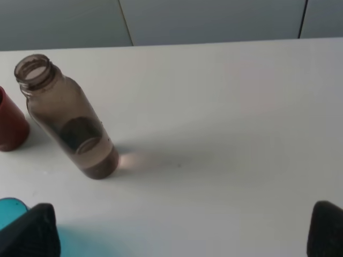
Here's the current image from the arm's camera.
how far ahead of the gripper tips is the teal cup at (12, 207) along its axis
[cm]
24.8cm
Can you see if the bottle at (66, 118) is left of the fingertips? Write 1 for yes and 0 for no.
1
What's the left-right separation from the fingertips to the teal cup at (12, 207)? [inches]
7.6in to the left
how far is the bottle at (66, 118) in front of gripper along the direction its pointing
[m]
0.262m
